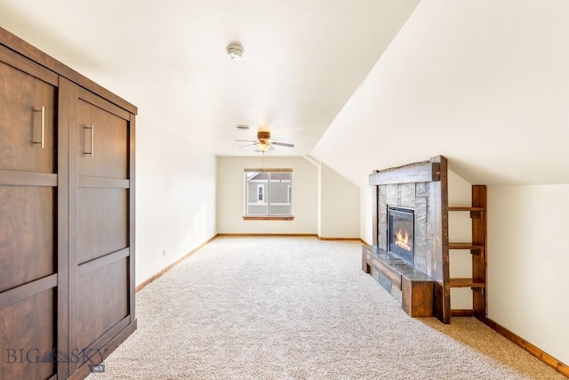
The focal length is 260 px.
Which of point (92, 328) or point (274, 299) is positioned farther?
point (274, 299)

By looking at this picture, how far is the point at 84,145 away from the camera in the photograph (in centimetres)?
186

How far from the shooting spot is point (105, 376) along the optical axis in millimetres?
1869

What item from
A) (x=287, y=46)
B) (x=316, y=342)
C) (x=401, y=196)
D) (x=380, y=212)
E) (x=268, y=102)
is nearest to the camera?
(x=287, y=46)

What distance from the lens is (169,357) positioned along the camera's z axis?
6.88 ft

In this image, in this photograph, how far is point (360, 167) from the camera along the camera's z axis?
16.5 ft

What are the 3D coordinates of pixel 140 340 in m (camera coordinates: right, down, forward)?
(-1.28, 1.33, 2.32)

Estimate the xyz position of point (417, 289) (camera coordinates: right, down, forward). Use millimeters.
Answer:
(1409, 1056, 2773)

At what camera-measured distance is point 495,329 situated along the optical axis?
101 inches

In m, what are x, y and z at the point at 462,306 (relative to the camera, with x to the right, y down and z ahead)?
(1.96, 1.28, 2.88)

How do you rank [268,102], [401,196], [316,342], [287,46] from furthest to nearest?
[401,196], [268,102], [316,342], [287,46]

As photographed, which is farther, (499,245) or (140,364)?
(499,245)

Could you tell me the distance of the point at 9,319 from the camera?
4.47 ft

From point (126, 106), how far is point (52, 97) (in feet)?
2.42

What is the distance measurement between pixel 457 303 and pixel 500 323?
390 mm

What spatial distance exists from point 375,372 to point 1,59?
2.96m

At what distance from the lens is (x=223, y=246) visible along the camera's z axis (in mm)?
6324

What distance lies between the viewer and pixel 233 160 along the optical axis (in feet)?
25.2

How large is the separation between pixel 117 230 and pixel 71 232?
1.66 feet

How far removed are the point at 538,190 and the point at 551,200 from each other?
130 millimetres

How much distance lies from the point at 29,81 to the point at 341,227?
256 inches

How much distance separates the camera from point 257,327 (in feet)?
8.43

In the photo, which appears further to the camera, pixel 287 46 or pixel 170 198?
pixel 170 198
